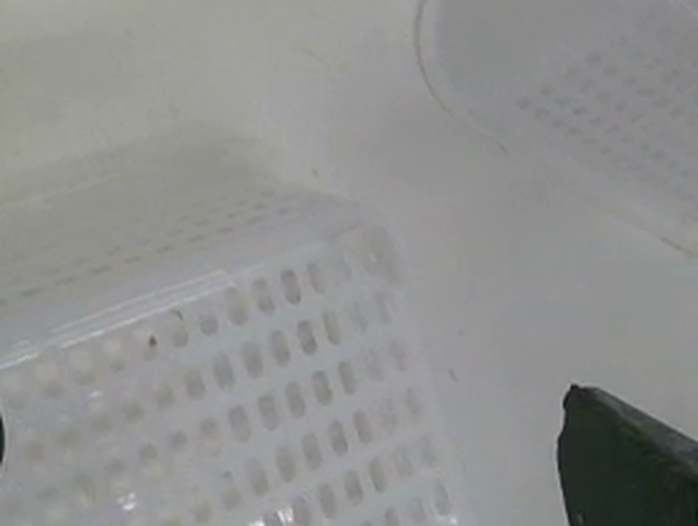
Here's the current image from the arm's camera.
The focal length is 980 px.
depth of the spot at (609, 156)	48.1 centimetres
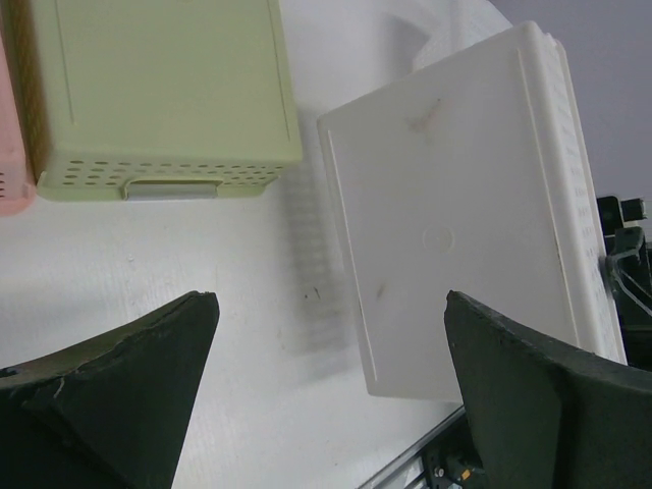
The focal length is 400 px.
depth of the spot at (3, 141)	22.1 centimetres
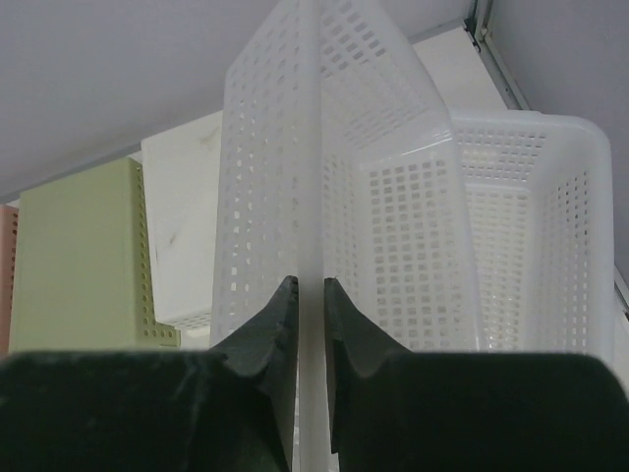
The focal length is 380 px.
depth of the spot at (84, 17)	46.1 centimetres
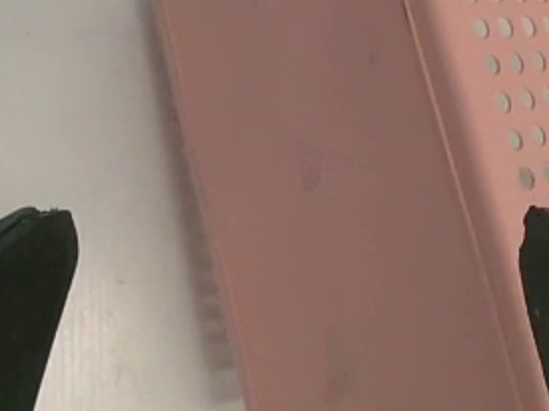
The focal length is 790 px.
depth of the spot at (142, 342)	43.9 centimetres
